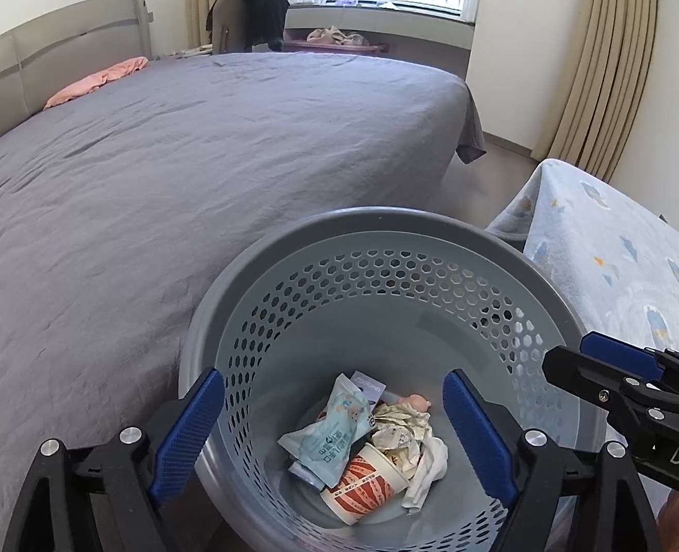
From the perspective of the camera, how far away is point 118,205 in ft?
0.74

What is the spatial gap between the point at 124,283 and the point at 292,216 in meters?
0.14

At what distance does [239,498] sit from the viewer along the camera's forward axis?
0.10 meters

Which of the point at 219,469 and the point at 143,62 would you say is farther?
the point at 143,62

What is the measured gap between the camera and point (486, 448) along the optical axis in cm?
7.3

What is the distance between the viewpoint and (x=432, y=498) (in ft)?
0.94

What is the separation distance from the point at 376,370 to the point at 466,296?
6.22 inches

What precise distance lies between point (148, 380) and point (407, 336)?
0.26 metres

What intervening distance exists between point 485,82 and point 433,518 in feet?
6.73

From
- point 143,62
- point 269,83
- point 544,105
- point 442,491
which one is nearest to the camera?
point 442,491

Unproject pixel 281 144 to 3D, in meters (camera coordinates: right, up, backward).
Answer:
(-0.061, 0.140, -0.313)

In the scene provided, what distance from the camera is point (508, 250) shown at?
22.6 cm

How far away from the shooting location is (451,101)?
0.69 m

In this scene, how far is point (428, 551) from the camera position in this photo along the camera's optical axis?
0.431ft

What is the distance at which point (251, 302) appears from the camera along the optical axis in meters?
0.21

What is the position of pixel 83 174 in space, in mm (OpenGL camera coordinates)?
(-309, 127, -274)

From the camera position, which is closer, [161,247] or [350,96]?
[161,247]
